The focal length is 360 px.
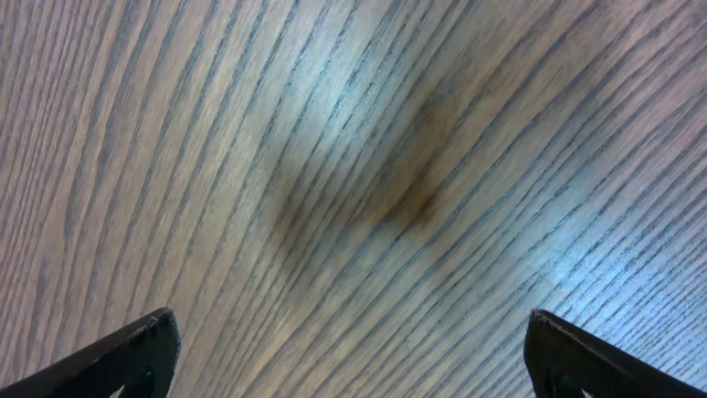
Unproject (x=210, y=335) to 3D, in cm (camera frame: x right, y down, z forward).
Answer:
(-6.9, 6.8, 17.6)

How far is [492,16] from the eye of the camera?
0.120 meters

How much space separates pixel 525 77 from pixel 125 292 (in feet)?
0.661

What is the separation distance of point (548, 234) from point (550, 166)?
2.7 centimetres

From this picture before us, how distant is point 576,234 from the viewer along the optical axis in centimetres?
13.4

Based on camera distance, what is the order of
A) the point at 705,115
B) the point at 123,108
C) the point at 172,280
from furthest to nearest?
1. the point at 172,280
2. the point at 123,108
3. the point at 705,115

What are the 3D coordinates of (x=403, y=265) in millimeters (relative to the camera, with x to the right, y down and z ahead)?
(22, 29, 149)

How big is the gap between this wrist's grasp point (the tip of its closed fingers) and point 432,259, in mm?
62

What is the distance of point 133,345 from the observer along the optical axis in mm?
75

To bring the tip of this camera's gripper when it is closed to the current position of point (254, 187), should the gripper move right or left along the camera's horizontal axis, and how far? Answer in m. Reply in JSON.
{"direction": "left", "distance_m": 0.040}

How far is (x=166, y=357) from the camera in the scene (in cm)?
8.9

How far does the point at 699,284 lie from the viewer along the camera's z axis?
0.132 m

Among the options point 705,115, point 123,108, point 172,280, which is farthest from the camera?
point 172,280

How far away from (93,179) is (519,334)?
0.200 m

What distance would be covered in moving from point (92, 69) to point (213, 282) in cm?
10.5

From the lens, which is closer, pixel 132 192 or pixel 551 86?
pixel 551 86

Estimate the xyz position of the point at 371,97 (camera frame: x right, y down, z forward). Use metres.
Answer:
(0.008, -0.037, 0.133)

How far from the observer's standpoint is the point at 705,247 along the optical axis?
0.128m

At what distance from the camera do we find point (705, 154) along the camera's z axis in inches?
4.74

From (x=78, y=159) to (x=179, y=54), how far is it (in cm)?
7.1

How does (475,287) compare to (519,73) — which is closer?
(519,73)

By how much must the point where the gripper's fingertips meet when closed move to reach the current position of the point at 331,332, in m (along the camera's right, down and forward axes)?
(-0.008, 0.027, 0.069)

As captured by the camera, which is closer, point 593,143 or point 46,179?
point 593,143

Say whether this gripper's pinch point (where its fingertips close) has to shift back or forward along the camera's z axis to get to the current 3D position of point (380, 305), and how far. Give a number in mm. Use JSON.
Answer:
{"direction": "forward", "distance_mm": 61}

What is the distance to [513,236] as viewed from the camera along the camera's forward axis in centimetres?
13.8

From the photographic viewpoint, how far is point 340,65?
0.132 meters

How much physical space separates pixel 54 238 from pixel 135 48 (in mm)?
105
